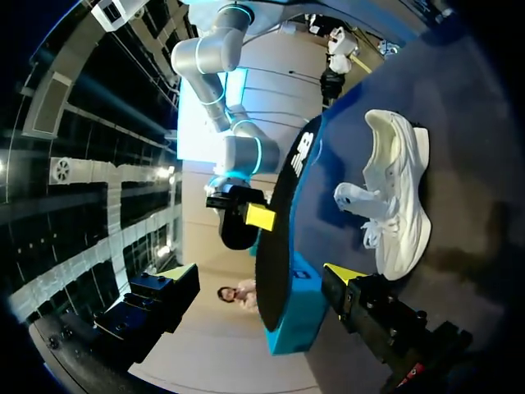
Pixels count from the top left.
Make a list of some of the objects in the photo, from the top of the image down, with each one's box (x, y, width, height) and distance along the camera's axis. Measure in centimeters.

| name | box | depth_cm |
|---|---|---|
| white plastic bag | [329, 55, 23, 19] | 152.9 |
| black bag | [320, 67, 25, 32] | 177.6 |
| white sneaker | [334, 110, 97, 170] | 19.2 |
| teal box | [266, 253, 62, 102] | 42.1 |

